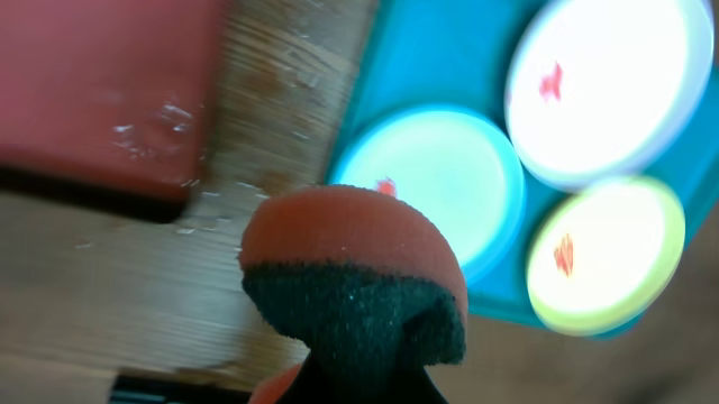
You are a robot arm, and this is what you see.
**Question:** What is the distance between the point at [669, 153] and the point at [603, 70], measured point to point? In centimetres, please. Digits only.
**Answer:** 13.5

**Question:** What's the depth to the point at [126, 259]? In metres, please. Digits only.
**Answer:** 0.329

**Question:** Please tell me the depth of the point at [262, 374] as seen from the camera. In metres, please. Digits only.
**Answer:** 0.397

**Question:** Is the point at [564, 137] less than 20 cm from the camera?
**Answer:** No

